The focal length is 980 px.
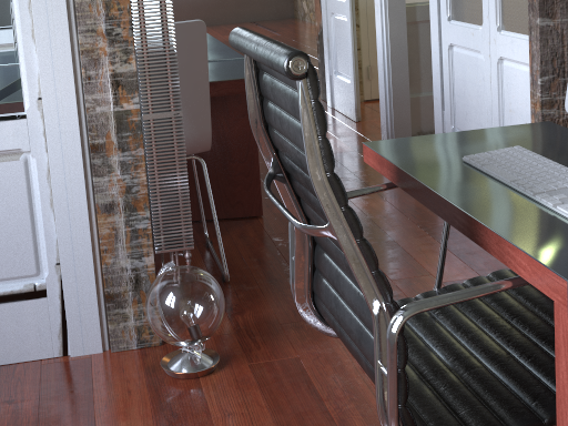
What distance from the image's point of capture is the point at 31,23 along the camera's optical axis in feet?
8.68

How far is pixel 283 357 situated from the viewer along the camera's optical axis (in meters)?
2.83

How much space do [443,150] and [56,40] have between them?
4.03 feet

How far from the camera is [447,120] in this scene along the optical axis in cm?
442

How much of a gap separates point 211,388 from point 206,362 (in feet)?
0.37

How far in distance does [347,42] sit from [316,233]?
14.9 ft

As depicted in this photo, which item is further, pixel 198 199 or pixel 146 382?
pixel 198 199

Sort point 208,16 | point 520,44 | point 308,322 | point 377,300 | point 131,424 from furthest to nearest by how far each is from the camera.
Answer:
point 208,16, point 520,44, point 131,424, point 308,322, point 377,300

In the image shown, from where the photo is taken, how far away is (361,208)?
13.7 ft

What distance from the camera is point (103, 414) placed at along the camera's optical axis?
8.44 feet

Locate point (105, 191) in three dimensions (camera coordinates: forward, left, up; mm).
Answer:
(2796, 508, 61)

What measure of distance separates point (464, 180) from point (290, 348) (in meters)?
1.27

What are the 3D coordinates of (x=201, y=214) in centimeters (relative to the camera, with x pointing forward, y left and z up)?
(383, 32, -1)

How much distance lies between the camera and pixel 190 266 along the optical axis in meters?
2.73

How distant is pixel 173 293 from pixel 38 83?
0.69 meters

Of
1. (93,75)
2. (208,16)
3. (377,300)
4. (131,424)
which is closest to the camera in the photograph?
(377,300)

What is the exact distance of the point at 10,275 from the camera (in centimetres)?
284

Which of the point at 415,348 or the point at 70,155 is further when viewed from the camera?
the point at 70,155

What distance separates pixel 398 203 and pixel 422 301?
9.27 feet

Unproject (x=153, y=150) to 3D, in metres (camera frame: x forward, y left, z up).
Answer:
(2.77, 0.37, 0.18)

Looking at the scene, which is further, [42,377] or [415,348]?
[42,377]

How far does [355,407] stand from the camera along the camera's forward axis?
253cm

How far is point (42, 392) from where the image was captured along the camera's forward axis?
271 cm
